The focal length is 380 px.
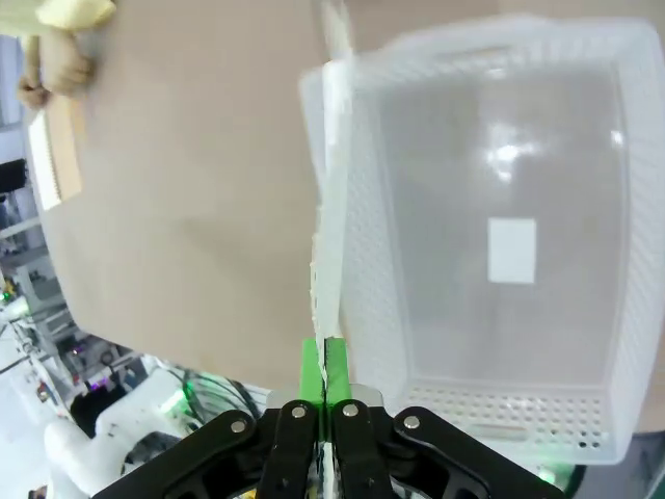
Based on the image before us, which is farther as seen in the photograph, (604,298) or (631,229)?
(604,298)

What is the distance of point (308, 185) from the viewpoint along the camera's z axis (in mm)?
330

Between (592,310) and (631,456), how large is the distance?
186 millimetres

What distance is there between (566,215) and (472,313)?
0.359ft

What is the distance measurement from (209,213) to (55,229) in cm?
57.6

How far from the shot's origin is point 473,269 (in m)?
0.278

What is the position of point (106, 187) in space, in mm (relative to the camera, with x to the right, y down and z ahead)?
(-353, -113, 512)

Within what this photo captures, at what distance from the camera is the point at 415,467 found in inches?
3.47

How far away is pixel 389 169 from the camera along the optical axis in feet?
0.937

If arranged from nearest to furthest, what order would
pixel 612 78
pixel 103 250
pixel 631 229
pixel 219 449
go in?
pixel 219 449
pixel 612 78
pixel 631 229
pixel 103 250

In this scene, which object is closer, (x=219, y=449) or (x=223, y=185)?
(x=219, y=449)

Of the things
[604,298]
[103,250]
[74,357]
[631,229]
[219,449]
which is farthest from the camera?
[74,357]

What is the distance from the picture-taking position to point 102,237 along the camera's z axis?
569 millimetres

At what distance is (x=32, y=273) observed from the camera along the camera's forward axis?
1.801 m

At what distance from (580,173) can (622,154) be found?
36mm

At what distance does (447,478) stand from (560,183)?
0.726 ft

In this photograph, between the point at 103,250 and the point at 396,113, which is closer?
the point at 396,113

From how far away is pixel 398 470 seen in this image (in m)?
0.091

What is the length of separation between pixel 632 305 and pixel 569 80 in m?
0.160

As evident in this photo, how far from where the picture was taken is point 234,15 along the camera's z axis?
303 millimetres

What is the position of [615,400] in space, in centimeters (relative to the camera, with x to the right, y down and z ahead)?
(22.5, 11.2, 22.4)

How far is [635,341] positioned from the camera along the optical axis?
0.632ft

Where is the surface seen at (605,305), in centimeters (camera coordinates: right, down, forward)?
(20.7, 3.4, 23.2)
